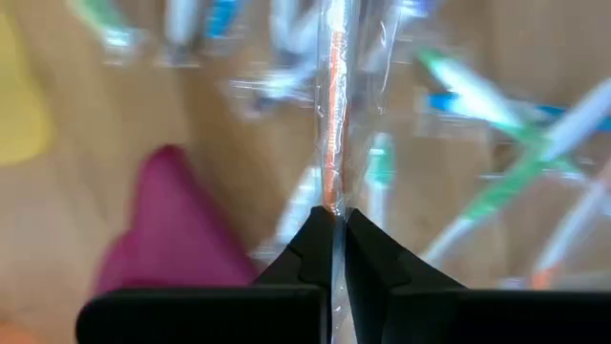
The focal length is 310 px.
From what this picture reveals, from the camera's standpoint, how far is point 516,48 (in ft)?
0.59

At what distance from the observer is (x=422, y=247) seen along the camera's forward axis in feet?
0.62

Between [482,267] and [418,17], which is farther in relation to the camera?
[482,267]

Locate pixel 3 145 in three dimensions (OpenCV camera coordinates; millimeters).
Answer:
(-173, -17, 174)

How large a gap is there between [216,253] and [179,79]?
10.2 centimetres

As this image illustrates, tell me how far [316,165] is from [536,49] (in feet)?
0.48

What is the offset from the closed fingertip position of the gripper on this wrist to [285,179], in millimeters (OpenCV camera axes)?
(-23, -16, 75)

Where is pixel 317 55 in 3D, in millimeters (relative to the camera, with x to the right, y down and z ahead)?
(6, -65, 169)

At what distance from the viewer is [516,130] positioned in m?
0.17

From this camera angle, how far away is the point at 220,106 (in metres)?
0.18

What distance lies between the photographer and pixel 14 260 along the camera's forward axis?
18.7 cm

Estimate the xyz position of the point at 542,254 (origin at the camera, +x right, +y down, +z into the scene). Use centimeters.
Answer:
(14.5, 4.9, 18.8)

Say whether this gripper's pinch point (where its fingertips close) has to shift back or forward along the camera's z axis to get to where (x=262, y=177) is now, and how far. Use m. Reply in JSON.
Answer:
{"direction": "forward", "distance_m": 0.074}

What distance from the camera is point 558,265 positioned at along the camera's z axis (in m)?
0.19

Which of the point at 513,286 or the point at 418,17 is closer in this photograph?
the point at 418,17

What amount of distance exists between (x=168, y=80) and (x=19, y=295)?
0.16 metres

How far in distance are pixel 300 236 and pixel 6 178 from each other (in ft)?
0.66

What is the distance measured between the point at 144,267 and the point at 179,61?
0.12 meters

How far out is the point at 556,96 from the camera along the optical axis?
18.3 centimetres

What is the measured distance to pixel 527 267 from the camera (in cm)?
18.9

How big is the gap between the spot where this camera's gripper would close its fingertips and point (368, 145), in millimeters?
84

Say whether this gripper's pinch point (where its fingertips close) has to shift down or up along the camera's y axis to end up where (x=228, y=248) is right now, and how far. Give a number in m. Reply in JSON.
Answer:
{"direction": "down", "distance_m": 0.025}

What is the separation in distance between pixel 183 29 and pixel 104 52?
4.8 cm

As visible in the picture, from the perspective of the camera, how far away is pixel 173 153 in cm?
17.5
